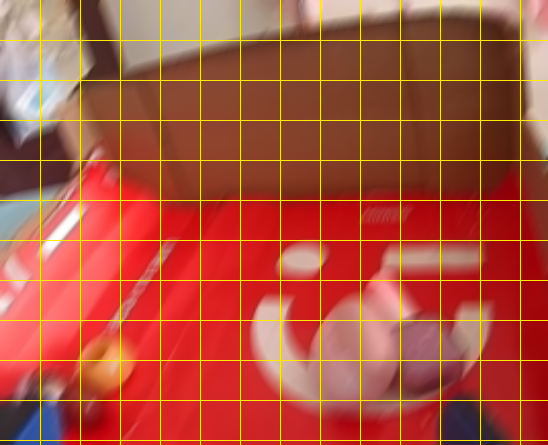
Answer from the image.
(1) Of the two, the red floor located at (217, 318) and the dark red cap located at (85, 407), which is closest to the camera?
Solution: dark red cap
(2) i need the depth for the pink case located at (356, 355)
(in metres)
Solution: 0.187
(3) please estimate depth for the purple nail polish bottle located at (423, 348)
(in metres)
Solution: 0.199
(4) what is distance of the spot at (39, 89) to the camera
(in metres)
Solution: 1.041
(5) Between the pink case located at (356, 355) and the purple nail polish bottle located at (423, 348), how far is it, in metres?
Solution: 0.037
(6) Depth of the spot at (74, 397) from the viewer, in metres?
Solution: 0.216
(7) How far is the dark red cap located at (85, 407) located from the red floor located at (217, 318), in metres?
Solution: 0.099
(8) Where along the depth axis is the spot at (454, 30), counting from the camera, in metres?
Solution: 0.265
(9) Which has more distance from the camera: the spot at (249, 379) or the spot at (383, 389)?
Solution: spot at (249, 379)
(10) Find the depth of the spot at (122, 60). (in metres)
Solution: 1.534
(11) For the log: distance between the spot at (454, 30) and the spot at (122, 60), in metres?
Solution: 1.506
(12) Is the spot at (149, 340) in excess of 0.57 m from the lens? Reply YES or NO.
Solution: NO
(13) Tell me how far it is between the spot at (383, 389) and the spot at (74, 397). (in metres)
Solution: 0.160
